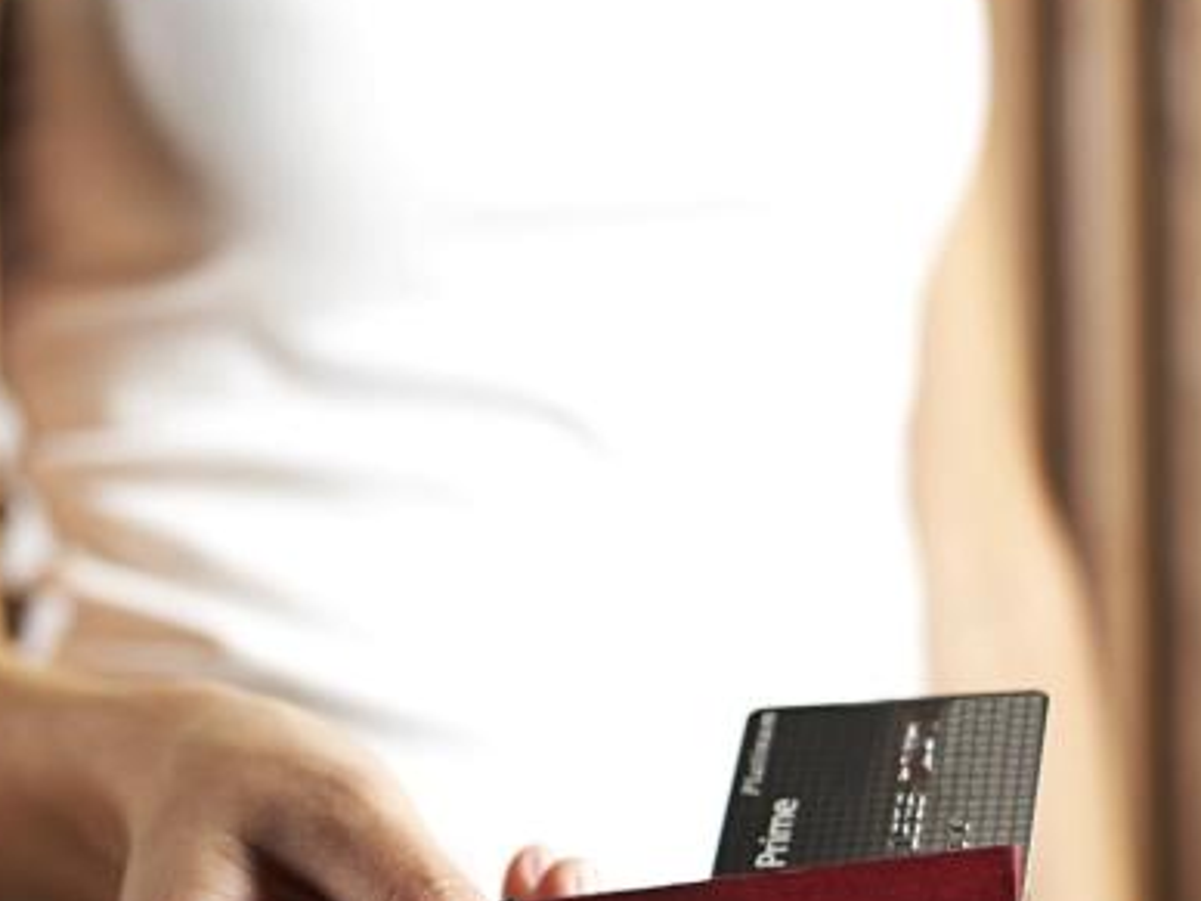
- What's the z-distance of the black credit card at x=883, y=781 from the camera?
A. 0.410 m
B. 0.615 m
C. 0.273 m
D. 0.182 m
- B.
